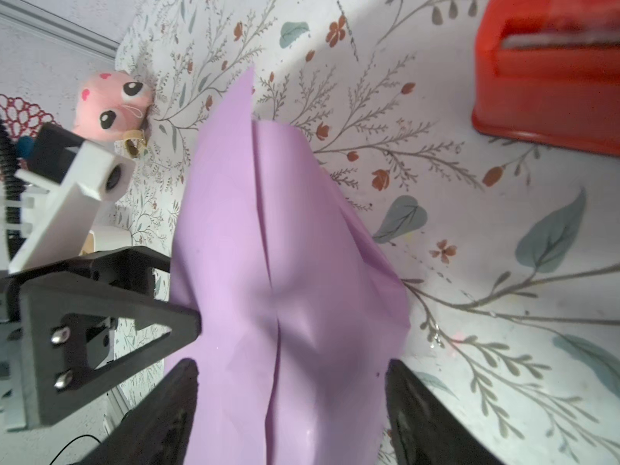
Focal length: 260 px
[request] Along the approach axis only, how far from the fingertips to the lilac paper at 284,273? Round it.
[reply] The lilac paper at 284,273 is 0.03 m ahead.
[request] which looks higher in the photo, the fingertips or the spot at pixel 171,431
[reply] The fingertips are higher in the photo.
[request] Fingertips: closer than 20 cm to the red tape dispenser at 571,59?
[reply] yes
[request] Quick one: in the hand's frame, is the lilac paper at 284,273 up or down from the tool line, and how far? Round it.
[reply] Move the gripper 0.02 m up.
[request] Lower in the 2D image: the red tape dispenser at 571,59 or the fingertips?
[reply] In the 2D image, the fingertips appear lower than the red tape dispenser at 571,59.
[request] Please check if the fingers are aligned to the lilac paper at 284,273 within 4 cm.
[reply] yes
